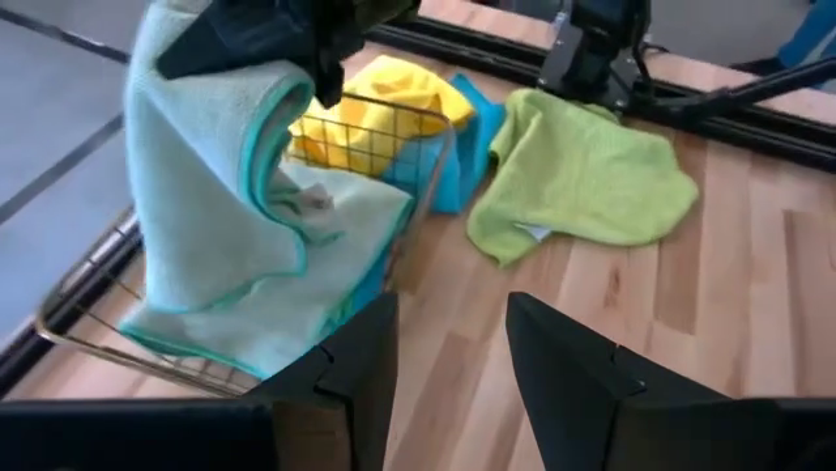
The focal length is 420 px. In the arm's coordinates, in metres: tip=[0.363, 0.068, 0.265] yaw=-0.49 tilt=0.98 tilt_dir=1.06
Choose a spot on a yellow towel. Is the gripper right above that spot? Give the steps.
Yellow towel: at (379, 111)
Where the gripper would land: (423, 470)
Error right in the picture ≈ -0.051 m
Error up in the picture ≈ 0.344 m
Picture right, in the arm's axes = (cos(yaw), sin(yaw)) = (cos(-0.49), sin(-0.49)) = (0.882, -0.471)
Picture up, in the arm's axes = (-sin(yaw), cos(yaw)) = (0.471, 0.882)
Move = error right · picture right + error up · picture up = -0.051 · (0.882, -0.471) + 0.344 · (0.471, 0.882) = (0.117, 0.327) m
Goal = tip + move = (0.363, 0.068) + (0.117, 0.327) = (0.480, 0.395) m
Length of the move = √(0.117² + 0.327²) = 0.347 m
Lined up (within 0.02 m)? 0.347 ≥ 0.02, so no
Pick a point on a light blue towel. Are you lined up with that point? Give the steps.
Light blue towel: at (464, 144)
Where the gripper would land: (423, 470)
Error right in the picture ≈ 0.050 m
Error up in the picture ≈ 0.351 m
Picture right, in the arm's axes = (cos(yaw), sin(yaw)) = (cos(-0.49), sin(-0.49)) = (0.882, -0.471)
Picture up, in the arm's axes = (-sin(yaw), cos(yaw)) = (0.471, 0.882)
Move = error right · picture right + error up · picture up = 0.050 · (0.882, -0.471) + 0.351 · (0.471, 0.882) = (0.209, 0.286) m
Goal = tip + move = (0.363, 0.068) + (0.209, 0.286) = (0.572, 0.354) m
Length of the move = √(0.209² + 0.286²) = 0.354 m
Lined up (within 0.02 m)? 0.354 ≥ 0.02, so no
